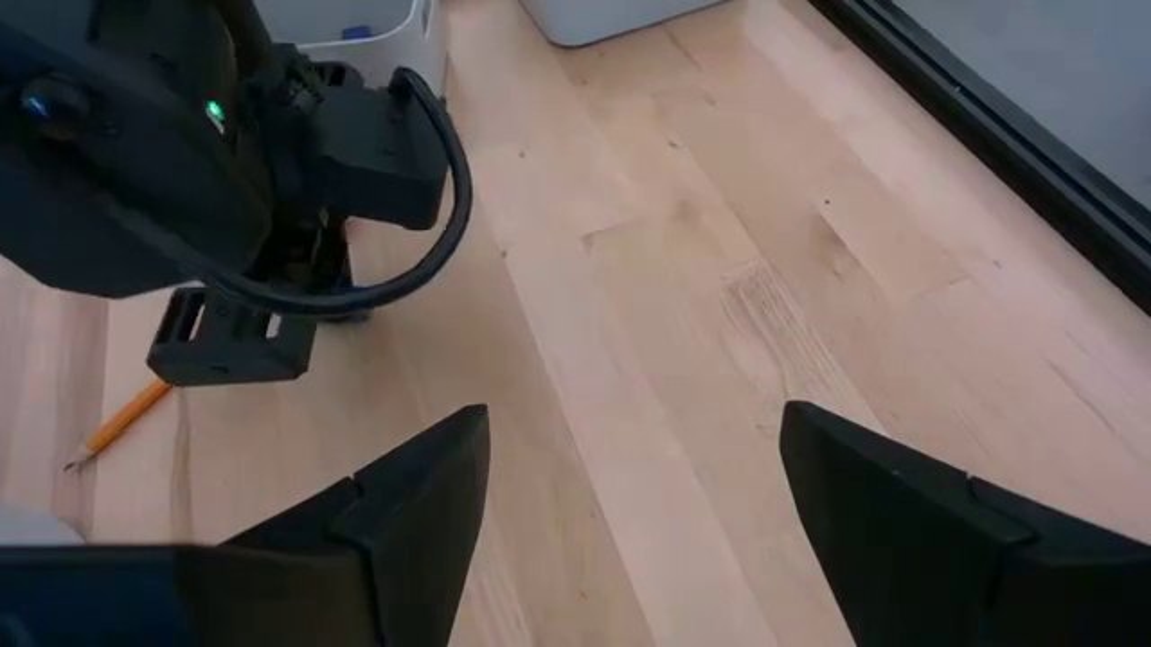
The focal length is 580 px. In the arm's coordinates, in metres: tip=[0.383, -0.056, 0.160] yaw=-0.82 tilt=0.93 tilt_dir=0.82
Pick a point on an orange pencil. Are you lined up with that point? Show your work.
Orange pencil: at (114, 428)
Where the gripper would land, going straight down: (640, 579)
Gap right in the image ≈ -0.271 m
Gap up in the image ≈ 0.073 m
Image right, in the arm's axes = (cos(yaw), sin(yaw)) = (cos(-0.82), sin(-0.82)) = (0.682, -0.731)
Image up, in the arm's axes = (-sin(yaw), cos(yaw)) = (0.731, 0.682)
Move = gap right × image right + gap up × image up = -0.271 × (0.682, -0.731) + 0.073 × (0.731, 0.682) = (-0.131, 0.248) m
New position = tip + move = (0.383, -0.056) + (-0.131, 0.248) = (0.252, 0.192) m
Distance to move = √((-0.131)² + 0.248²) = 0.280 m
Lined up (within 0.02 m)? 0.280 ≥ 0.02, so no
